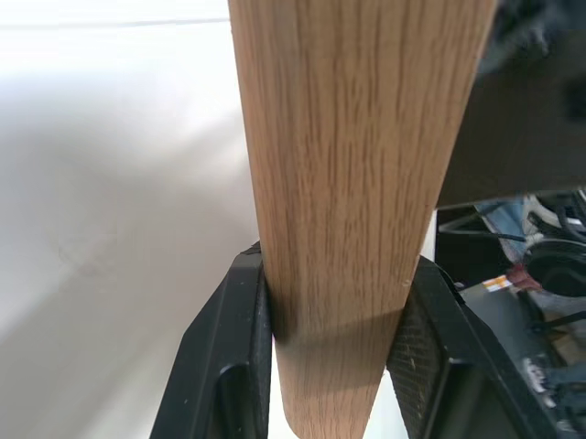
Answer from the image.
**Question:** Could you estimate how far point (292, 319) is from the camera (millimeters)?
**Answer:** 74 mm.

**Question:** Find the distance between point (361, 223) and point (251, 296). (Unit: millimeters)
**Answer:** 25 mm.

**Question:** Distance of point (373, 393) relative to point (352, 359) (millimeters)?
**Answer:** 22 mm.

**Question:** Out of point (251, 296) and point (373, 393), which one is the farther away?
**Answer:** Point (373, 393).

